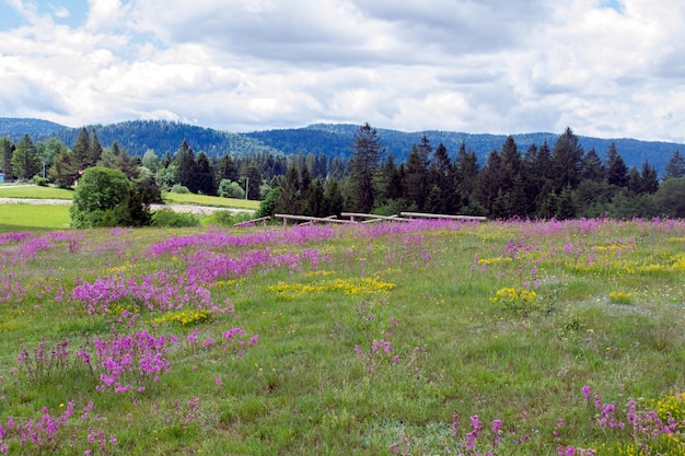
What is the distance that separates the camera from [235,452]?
5016 mm

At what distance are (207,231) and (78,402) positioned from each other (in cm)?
2441

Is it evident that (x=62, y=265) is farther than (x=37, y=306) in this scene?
Yes

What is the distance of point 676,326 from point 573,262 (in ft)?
15.7

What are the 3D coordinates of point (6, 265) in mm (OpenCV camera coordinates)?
(-12204, 1349, 18781)

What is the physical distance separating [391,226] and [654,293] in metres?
12.0

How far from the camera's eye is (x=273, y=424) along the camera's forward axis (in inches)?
217

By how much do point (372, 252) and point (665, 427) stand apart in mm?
11842

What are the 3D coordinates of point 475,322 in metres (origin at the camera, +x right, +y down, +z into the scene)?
(2.22, 1.57, 8.64)

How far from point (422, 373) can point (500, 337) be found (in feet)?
5.60

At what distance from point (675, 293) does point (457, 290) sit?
12.9 feet

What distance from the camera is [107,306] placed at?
440 inches

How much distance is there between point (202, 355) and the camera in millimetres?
7746

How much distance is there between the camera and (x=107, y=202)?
224 ft

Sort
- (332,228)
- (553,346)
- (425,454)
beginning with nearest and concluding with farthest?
1. (425,454)
2. (553,346)
3. (332,228)

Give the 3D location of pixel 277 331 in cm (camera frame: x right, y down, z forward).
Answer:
(-111, 177, 883)

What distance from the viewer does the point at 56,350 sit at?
8047 millimetres

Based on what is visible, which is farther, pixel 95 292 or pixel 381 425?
pixel 95 292

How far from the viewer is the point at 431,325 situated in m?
8.61

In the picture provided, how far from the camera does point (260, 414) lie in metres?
5.80

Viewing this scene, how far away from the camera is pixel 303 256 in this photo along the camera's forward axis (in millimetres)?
15773

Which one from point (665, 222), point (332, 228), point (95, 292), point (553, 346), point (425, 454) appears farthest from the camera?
point (332, 228)

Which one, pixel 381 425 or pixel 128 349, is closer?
pixel 381 425
